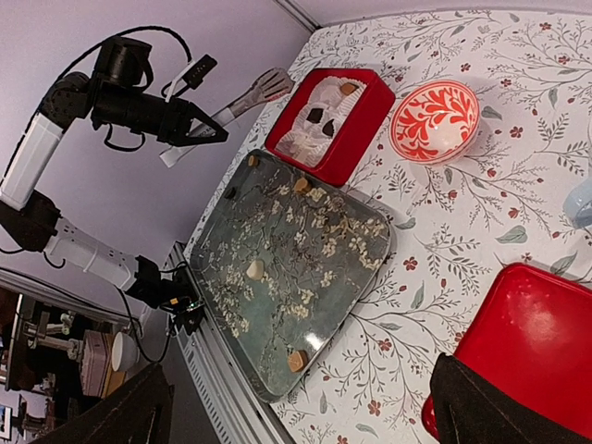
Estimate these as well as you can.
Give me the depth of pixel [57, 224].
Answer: Approximately 45.8 centimeters.
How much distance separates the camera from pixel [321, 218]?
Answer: Approximately 46.5 centimeters.
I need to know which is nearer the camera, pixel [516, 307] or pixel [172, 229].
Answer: Pixel [516, 307].
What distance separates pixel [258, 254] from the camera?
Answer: Approximately 53.9 centimeters.
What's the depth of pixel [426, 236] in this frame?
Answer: Approximately 34.0 centimeters.
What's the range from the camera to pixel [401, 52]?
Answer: Approximately 47.8 centimeters.
